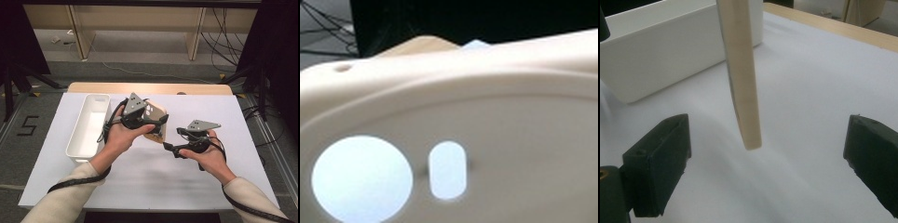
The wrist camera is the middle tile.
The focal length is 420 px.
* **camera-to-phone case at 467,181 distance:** 0.082 meters.
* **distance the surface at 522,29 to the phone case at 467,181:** 1.130 meters.
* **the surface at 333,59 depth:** 1.829 meters.
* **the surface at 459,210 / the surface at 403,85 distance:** 0.030 meters.
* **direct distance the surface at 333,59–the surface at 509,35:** 0.928 meters.
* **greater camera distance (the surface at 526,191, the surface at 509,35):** The surface at 509,35.
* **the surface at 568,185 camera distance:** 0.086 meters.
